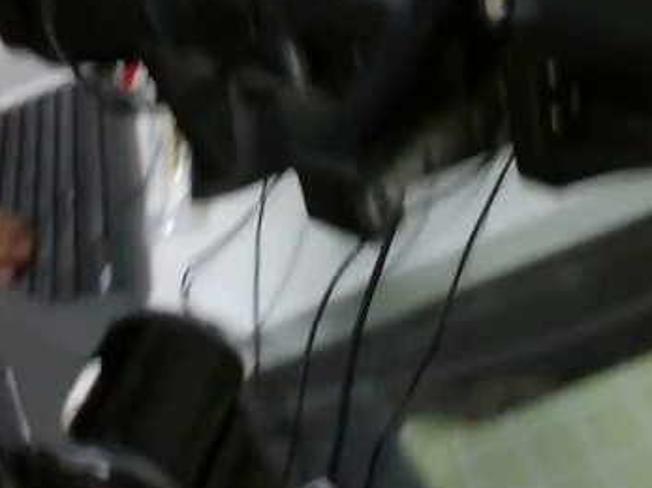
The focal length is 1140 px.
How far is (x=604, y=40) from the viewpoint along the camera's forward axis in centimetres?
22.2

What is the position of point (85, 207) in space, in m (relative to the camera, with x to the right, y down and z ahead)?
(-0.188, -0.028, 0.915)

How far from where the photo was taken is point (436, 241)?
0.794m

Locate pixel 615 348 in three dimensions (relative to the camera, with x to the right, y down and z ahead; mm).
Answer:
(197, 71, 762)

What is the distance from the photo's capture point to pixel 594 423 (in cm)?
72.0

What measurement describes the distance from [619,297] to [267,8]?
1.942ft

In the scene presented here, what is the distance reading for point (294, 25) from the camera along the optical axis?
9.95 inches

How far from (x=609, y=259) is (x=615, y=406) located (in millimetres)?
119

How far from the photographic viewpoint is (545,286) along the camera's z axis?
80.0 cm

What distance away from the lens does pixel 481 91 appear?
0.804 ft

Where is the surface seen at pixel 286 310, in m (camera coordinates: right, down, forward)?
(-0.027, 0.046, 0.791)

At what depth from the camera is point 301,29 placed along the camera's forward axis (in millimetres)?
252

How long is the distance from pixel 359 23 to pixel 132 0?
76 millimetres

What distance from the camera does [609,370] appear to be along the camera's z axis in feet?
2.456

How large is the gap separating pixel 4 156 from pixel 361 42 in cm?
85.0

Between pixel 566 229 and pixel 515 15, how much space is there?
0.563 metres

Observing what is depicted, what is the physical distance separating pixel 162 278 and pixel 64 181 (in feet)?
0.487

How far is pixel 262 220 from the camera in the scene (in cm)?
88.2
